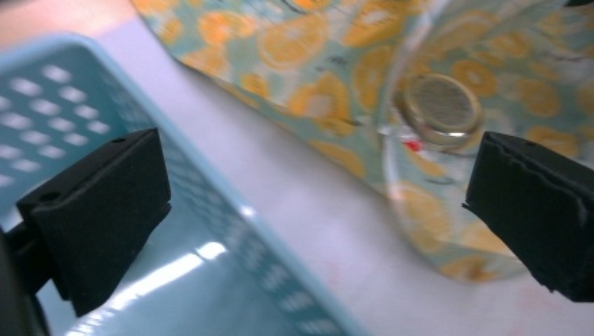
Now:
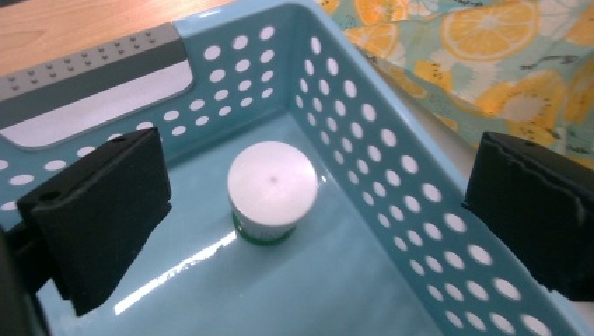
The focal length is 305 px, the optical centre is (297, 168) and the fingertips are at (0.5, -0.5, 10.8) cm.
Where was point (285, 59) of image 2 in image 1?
[101, 96]
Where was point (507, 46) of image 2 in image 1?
[305, 52]
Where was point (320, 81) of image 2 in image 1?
[135, 113]
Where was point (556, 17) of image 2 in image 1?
[337, 23]
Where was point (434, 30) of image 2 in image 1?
[253, 45]
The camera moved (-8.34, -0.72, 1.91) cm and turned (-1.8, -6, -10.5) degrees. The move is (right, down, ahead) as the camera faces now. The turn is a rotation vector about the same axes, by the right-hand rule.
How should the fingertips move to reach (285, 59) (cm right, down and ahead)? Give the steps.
Match in image 1: (101, 96)
Lens distortion: small
Corrected for the turn = (101, 96) rotated by (1.8, 6, 10.5) degrees = (158, 60)
Shift in x = 158 − 285 = -127 px
Pixels from centre = 158 − 297 = -139 px
Depth = (focal length × move right − pixels from centre × move ahead) / shift = (305 × (-8.34) − (-139) × 1.91) / (-127) = (-2543.7 − (-265.49)) / (-127) = -2278.21 / (-127) = 17.9 cm
Right of the camera = (x − centre x) × depth / focal length = (285 − 297) × 17.9 / 305 = -0.7 cm
Down from the camera = (y − centre y) × depth / focal length = (59 − 168) × 17.9 / 305 = -6.4 cm
Offset = (right, down, depth) − fingertips = (-0.7, -6.4, 17.9) − (0.5, -0.5, 10.8) = (-1.2, -5.9, 7.1) cm
Between the fingers? no
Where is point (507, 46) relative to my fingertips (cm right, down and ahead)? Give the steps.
Match in image 1: (305, 52)
Lens distortion: small
Corrected for the turn = (305, 52) rotated by (1.8, 6, 10.5) degrees = (360, 46)
Shift in x = 360 − 507 = -147 px
Pixels from centre = 360 − 297 = 63 px
Depth = (focal length × move right − pixels from centre × move ahead) / shift = (305 × (-8.34) − 63 × 1.91) / (-147) = (-2543.7 − 120.33) / (-147) = -2664.03 / (-147) = 18.1 cm
Right of the camera ≈ 12.7 cm
Down from the camera ≈ -7.3 cm
Offset = (right, down, depth) − fingertips = (12.7, -7.3, 18.1) − (0.5, -0.5, 10.8) = (12.2, -6.8, 7.3) cm
Between the fingers? no
